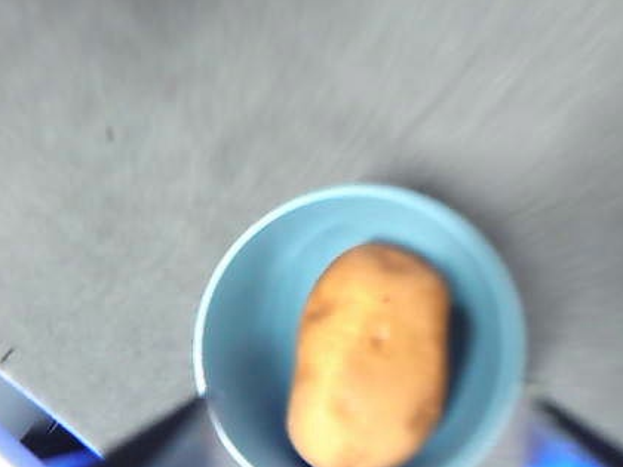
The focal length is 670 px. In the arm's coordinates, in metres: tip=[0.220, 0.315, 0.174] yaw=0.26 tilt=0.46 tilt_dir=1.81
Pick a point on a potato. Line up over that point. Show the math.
Potato: pixel (371, 368)
Going straight down, the gripper lands at: (372, 376)
Error right in the image ≈ 0.000 m
Error up in the image ≈ 0.002 m
Image right, in the arm's axes = (cos(yaw), sin(yaw)) = (cos(0.26), sin(0.26)) = (0.966, 0.257)
Image up, in the arm's axes = (-sin(yaw), cos(yaw)) = (-0.257, 0.966)
Move = error right × image right + error up × image up = 0.000 × (0.966, 0.257) + 0.002 × (-0.257, 0.966) = (-0.001, 0.002) m
Goal = tip + move = (0.220, 0.315) + (-0.001, 0.002) = (0.219, 0.317) m
Distance to move = √((-0.001)² + 0.002²) = 0.002 m
Lined up before moving (within 0.02 m)? 0.002 < 0.02, so yes
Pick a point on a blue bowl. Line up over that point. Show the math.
Blue bowl: pixel (263, 280)
Going straight down, the gripper lands at: (372, 376)
Error right in the image ≈ -0.044 m
Error up in the image ≈ 0.037 m
Image right, in the arm's axes = (cos(yaw), sin(yaw)) = (cos(0.26), sin(0.26)) = (0.966, 0.257)
Image up, in the arm's axes = (-sin(yaw), cos(yaw)) = (-0.257, 0.966)
Move = error right × image right + error up × image up = -0.044 × (0.966, 0.257) + 0.037 × (-0.257, 0.966) = (-0.052, 0.024) m
Goal = tip + move = (0.220, 0.315) + (-0.052, 0.024) = (0.168, 0.339) m
Distance to move = √((-0.052)² + 0.024²) = 0.057 m
Lined up before moving (within 0.02 m)? 0.057 ≥ 0.02, so no
